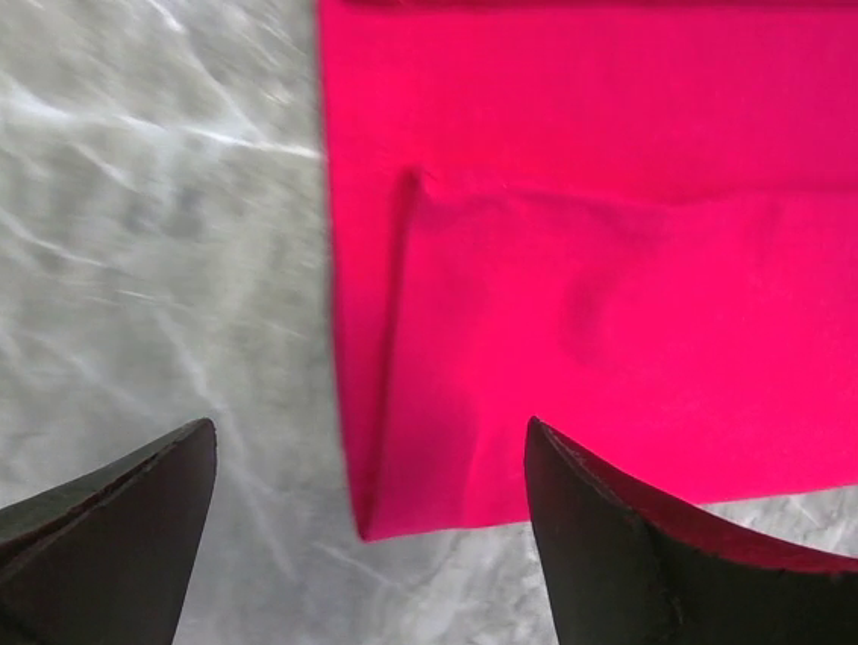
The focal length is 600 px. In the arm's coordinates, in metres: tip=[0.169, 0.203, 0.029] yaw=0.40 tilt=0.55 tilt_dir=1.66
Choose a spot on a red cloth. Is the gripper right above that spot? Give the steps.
Red cloth: pixel (643, 105)
Going straight down, the gripper lands at: (355, 400)
Offset right in the picture ≈ 0.077 m
Offset up in the picture ≈ 0.078 m
Picture right, in the arm's axes = (cos(yaw), sin(yaw)) = (cos(0.40), sin(0.40)) = (0.921, 0.389)
Picture up, in the arm's axes = (-sin(yaw), cos(yaw)) = (-0.389, 0.921)
Move = offset right · picture right + offset up · picture up = 0.077 · (0.921, 0.389) + 0.078 · (-0.389, 0.921) = (0.041, 0.102) m
New position = tip + move = (0.169, 0.203) + (0.041, 0.102) = (0.210, 0.305) m
Length of the move = √(0.041² + 0.102²) = 0.110 m
Lined up (within 0.02 m)? 0.110 ≥ 0.02, so no
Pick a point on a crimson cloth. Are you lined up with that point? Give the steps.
Crimson cloth: pixel (596, 208)
Going straight down, the gripper lands at: (355, 400)
Offset right in the picture ≈ 0.068 m
Offset up in the picture ≈ 0.052 m
Picture right, in the arm's axes = (cos(yaw), sin(yaw)) = (cos(0.40), sin(0.40)) = (0.921, 0.389)
Picture up, in the arm's axes = (-sin(yaw), cos(yaw)) = (-0.389, 0.921)
Move = offset right · picture right + offset up · picture up = 0.068 · (0.921, 0.389) + 0.052 · (-0.389, 0.921) = (0.042, 0.074) m
New position = tip + move = (0.169, 0.203) + (0.042, 0.074) = (0.211, 0.277) m
Length of the move = √(0.042² + 0.074²) = 0.085 m
Lined up (within 0.02 m)? 0.085 ≥ 0.02, so no
